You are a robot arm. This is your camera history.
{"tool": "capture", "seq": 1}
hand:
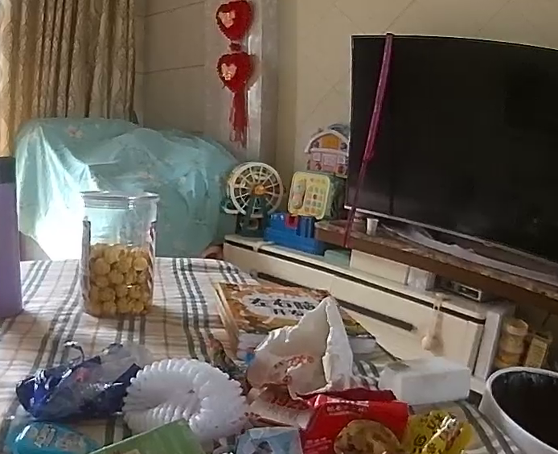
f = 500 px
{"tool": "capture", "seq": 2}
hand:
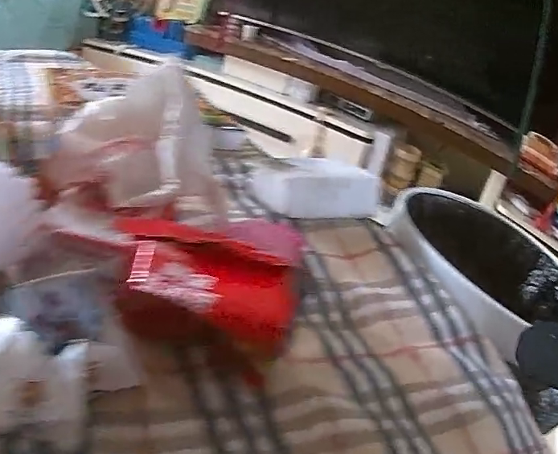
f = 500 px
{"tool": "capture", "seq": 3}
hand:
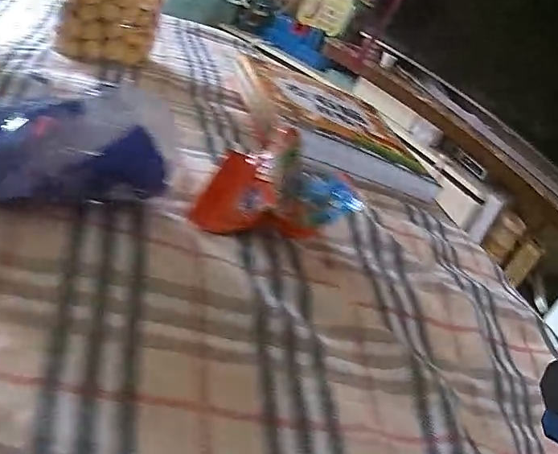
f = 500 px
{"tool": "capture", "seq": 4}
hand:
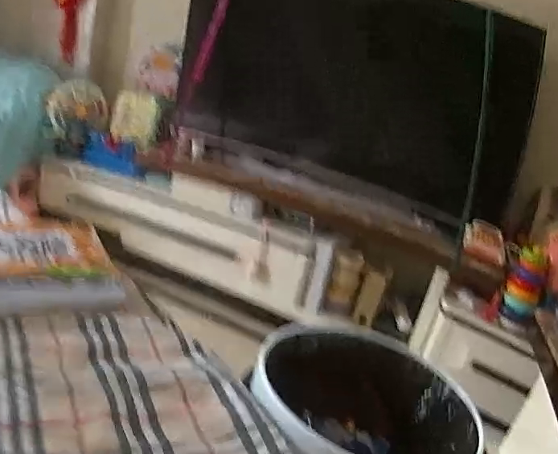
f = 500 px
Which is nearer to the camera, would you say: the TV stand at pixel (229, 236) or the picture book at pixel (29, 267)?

The picture book

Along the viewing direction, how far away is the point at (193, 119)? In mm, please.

1788 mm

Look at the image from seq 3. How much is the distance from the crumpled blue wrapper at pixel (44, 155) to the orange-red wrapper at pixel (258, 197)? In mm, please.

104 mm

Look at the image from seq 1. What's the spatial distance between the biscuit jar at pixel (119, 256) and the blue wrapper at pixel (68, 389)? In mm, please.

270 mm

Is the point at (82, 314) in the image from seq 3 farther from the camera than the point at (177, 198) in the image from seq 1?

No

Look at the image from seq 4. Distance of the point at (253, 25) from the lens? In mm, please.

1655 mm

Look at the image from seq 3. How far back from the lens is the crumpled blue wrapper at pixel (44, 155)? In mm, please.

173 mm

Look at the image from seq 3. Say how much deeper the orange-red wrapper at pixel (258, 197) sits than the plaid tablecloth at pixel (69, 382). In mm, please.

100 mm

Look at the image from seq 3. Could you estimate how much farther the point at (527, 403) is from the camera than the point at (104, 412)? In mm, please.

119 mm

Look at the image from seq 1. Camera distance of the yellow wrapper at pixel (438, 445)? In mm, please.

313 mm

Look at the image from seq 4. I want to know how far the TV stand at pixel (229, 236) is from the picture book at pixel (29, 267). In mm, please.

1167 mm

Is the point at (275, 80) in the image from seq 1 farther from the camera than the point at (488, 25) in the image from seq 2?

Yes

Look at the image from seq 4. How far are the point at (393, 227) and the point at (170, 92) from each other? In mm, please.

1037 mm

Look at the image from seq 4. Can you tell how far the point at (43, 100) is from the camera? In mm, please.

1837 mm

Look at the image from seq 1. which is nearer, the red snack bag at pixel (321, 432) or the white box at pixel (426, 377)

The red snack bag

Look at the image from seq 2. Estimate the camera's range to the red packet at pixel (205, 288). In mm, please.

167 mm

